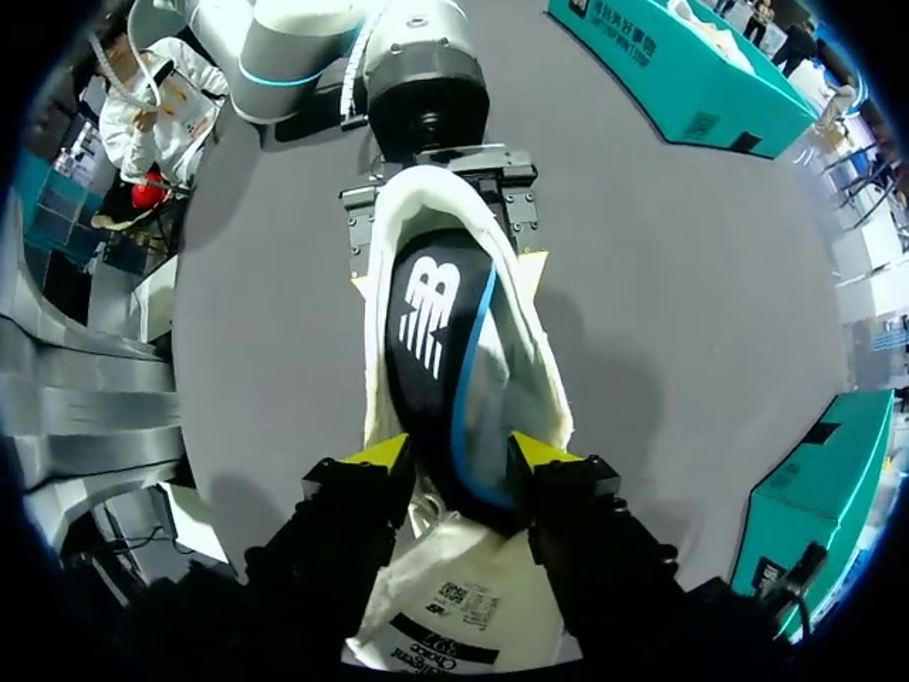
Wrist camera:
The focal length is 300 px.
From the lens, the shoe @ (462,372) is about 12.5 cm away.
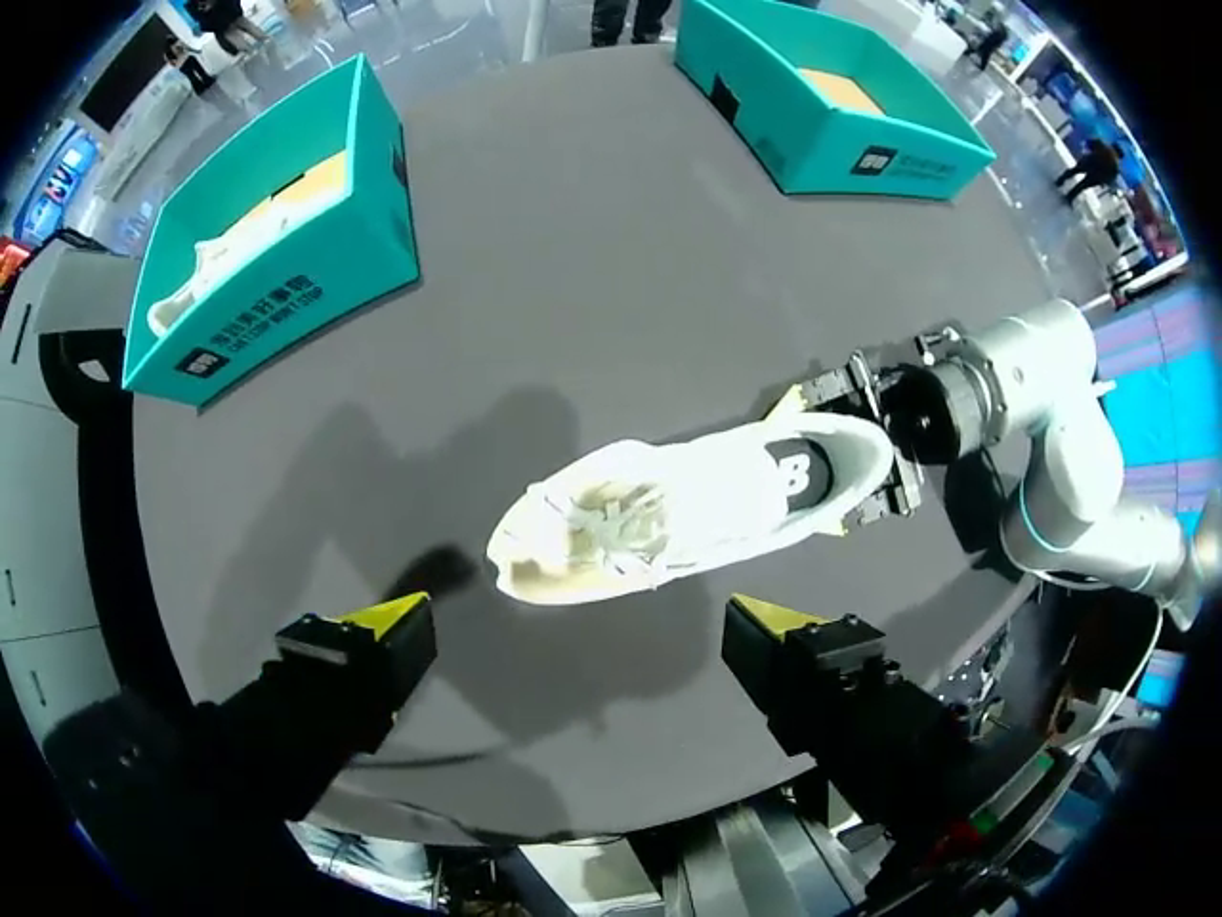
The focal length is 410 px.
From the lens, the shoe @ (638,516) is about 23.3 cm away.
